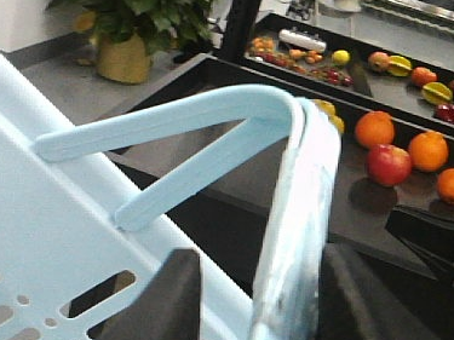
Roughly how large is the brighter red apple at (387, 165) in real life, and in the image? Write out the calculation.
Actual span: about 9.0 cm
Endpoints: (366, 165), (411, 165)
Span in pixels = 411 - 366 = 45 px
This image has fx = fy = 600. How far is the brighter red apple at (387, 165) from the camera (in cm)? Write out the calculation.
Depth = focal length * actual span / span in pixels = 600 * 9.0 / 45 = 120.0 cm
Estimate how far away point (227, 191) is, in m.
1.027
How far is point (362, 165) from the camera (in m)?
1.331
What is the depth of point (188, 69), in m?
1.370
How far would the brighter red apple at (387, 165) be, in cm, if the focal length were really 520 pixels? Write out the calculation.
Depth = focal length * actual span / span in pixels = 520 * 9.0 / 45 = 104.0 cm
